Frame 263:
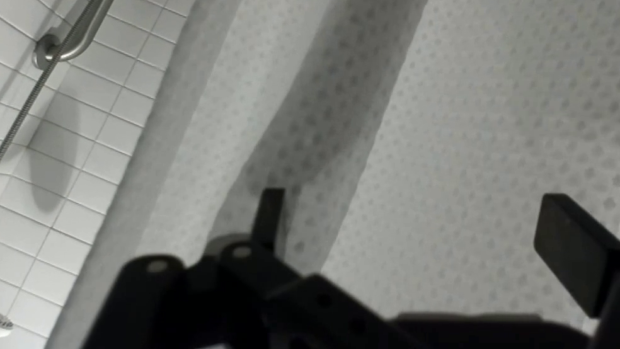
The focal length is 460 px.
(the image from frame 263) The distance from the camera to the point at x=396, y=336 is 3.1 inches.
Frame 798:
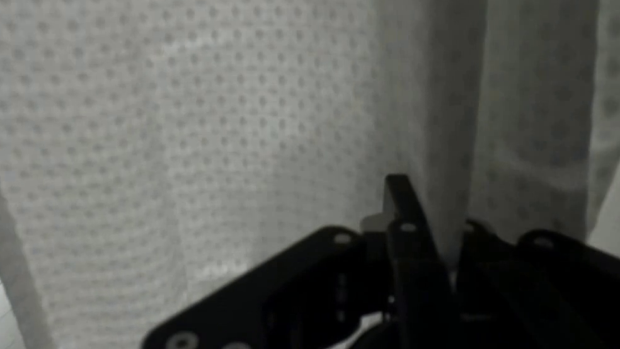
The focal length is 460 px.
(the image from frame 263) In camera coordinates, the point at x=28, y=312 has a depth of 42.8 inches.
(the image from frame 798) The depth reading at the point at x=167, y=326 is 3.5 inches.
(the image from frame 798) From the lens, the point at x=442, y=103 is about 5.3 inches away.
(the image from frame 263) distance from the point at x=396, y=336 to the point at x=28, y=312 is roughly 48.6 inches
